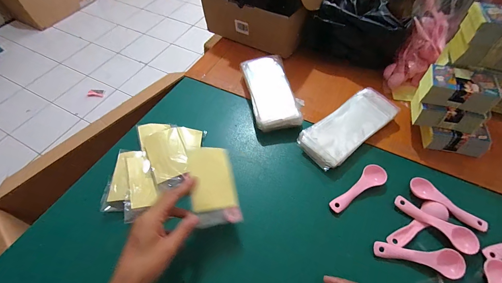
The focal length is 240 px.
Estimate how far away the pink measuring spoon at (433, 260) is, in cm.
34.0
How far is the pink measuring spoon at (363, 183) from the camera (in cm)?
40.5
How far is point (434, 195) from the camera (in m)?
0.383
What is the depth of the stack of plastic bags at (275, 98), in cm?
52.0
